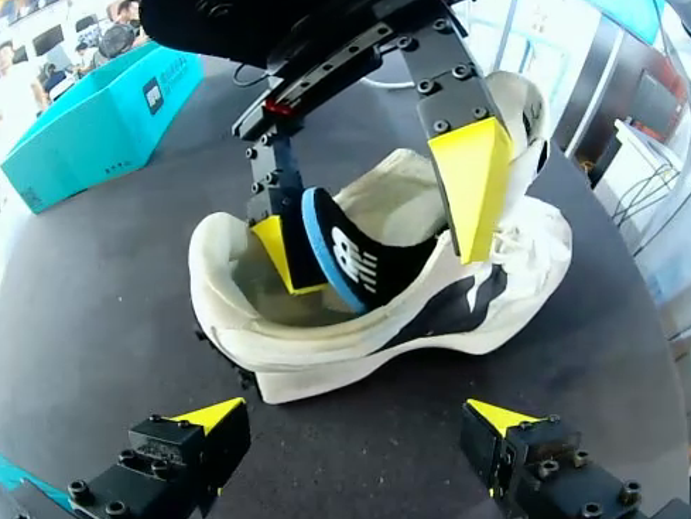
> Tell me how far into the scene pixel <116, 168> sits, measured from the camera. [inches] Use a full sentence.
Along the camera's viewing axis, pixel <116, 168> is 12.9 inches out.
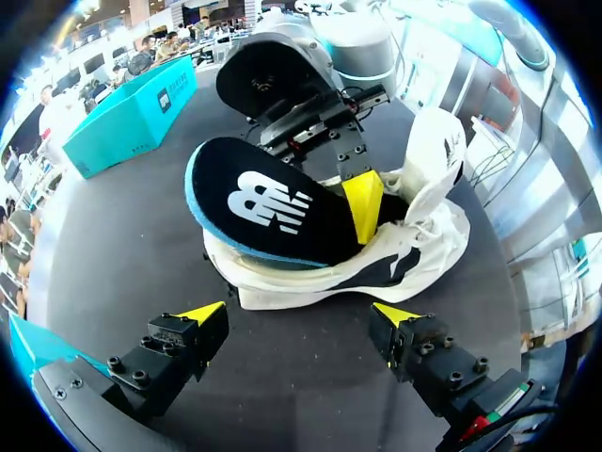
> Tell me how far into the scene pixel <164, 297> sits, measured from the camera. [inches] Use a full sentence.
Along the camera's viewing axis, pixel <164, 297> is 7.2 inches out.
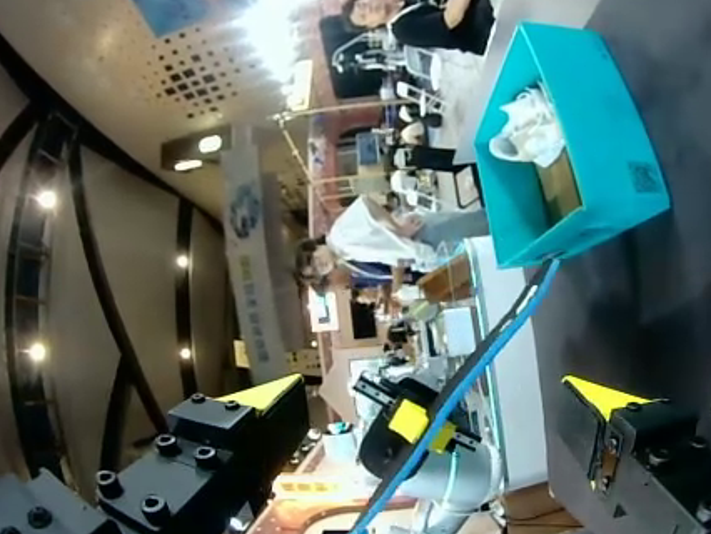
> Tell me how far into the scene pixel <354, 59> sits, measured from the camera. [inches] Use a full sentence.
Along the camera's viewing axis, pixel <354, 59> is 210.8 inches out.
